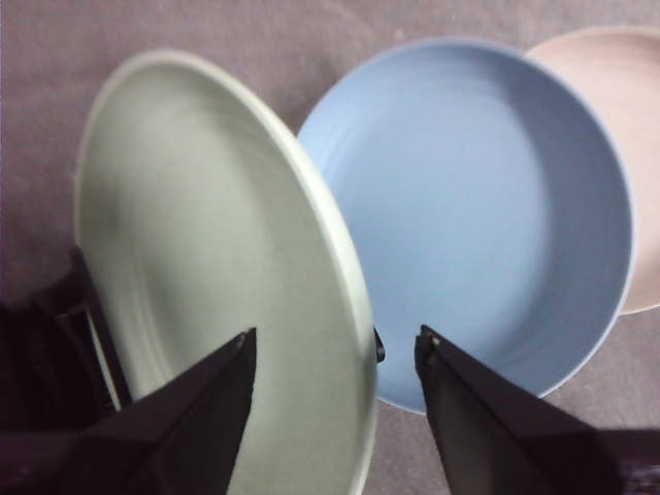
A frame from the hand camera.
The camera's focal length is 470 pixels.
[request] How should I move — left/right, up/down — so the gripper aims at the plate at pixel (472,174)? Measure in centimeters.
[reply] right by 7.5; up by 1.9
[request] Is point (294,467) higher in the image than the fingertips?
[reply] no
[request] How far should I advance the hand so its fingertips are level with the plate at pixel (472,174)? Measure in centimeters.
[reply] 14.3
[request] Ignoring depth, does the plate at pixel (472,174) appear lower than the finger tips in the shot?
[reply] no
